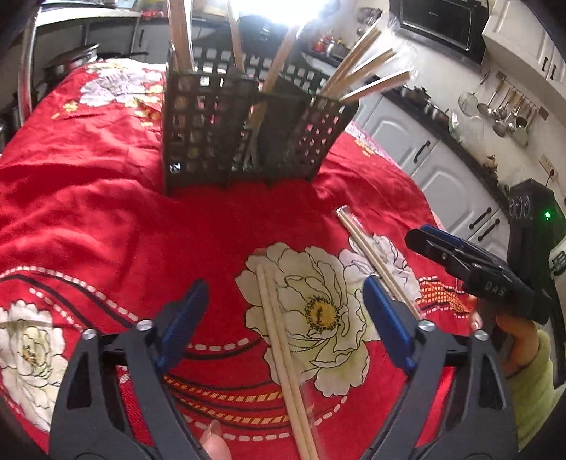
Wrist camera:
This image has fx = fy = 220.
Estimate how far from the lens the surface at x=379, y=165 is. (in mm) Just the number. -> 362
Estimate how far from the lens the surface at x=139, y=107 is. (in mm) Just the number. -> 233
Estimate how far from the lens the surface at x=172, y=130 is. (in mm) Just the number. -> 130
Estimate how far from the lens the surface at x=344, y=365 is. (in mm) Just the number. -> 129
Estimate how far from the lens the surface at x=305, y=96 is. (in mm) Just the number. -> 157
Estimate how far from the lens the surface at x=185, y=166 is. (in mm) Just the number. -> 163
